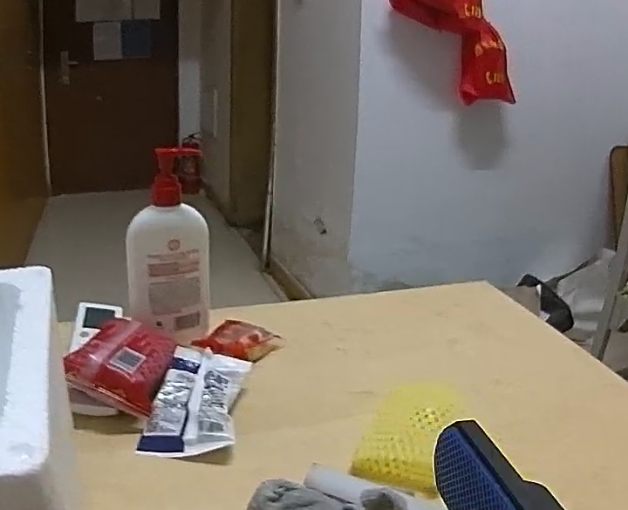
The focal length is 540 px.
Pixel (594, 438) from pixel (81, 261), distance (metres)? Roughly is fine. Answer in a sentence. The distance is about 2.7 m.
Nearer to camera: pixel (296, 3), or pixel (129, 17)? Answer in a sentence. Pixel (296, 3) is closer.
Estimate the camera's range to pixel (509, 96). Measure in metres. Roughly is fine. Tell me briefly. About 1.8 m.
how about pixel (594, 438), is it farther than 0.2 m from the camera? Yes.
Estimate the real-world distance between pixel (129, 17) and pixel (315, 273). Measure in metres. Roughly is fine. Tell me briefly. Straight line: 2.7 m.
